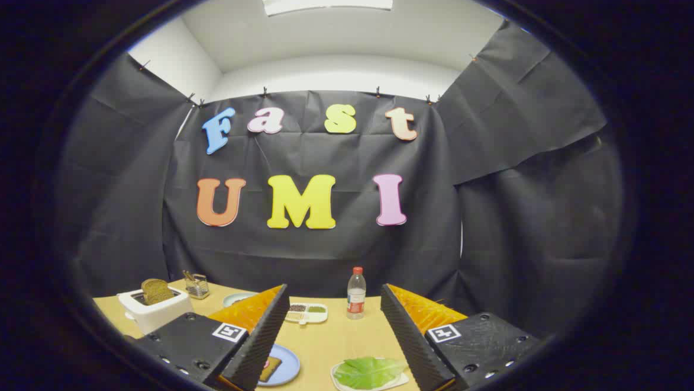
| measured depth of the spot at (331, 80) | 116.1 cm |
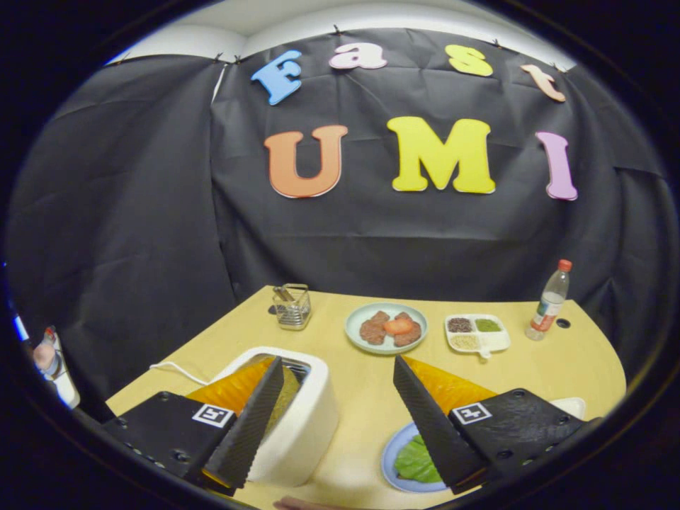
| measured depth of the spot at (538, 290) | 64.5 cm |
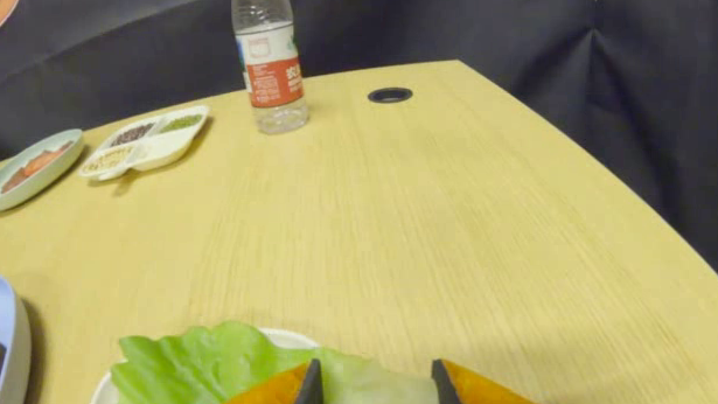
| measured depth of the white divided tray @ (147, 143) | 41.4 cm |
